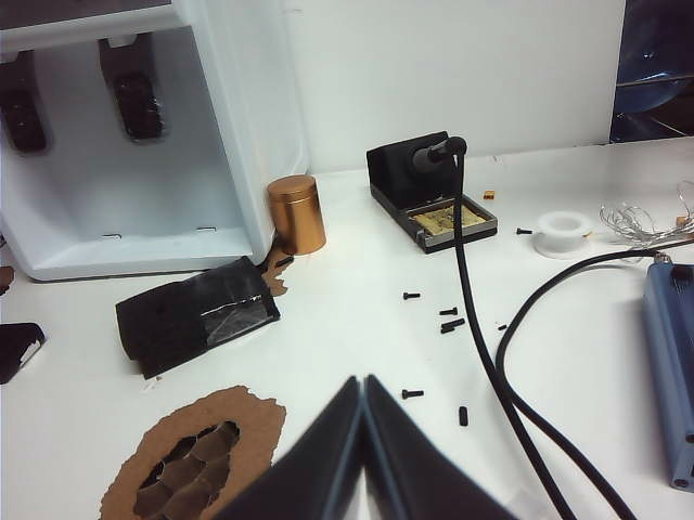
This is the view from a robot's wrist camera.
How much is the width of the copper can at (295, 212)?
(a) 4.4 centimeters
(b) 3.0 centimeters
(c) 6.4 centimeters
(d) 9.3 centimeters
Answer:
a
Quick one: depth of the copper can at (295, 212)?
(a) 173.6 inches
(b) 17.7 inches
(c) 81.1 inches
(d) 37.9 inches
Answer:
b
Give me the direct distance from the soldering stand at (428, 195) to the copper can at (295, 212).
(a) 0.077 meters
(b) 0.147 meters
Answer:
b
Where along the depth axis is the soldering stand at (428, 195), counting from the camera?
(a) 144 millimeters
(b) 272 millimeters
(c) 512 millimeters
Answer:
c
